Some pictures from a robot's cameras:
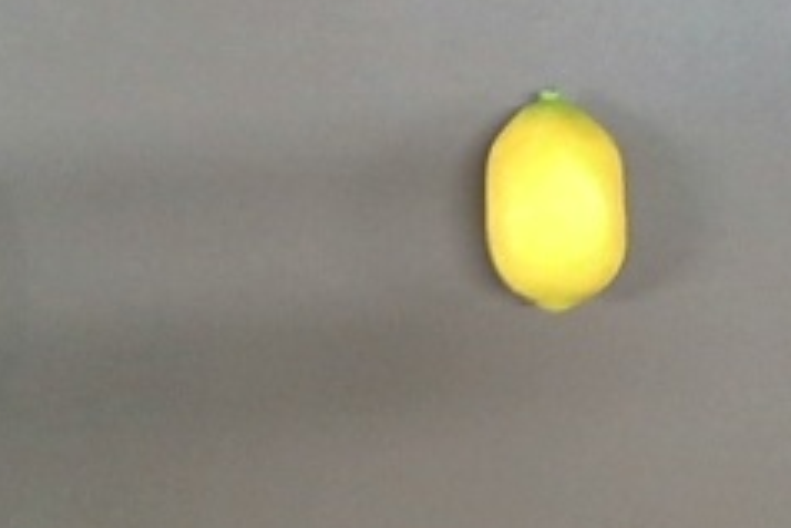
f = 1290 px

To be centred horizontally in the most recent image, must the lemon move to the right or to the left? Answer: Left.
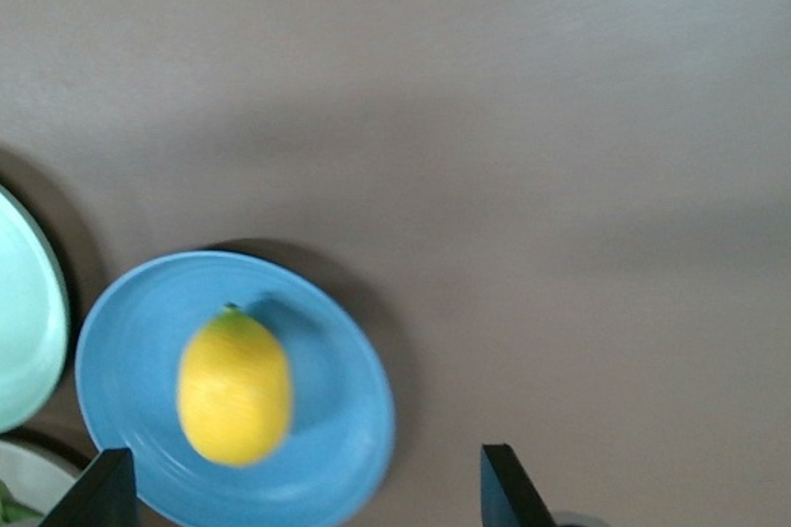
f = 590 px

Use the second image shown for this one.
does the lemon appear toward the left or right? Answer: Left.
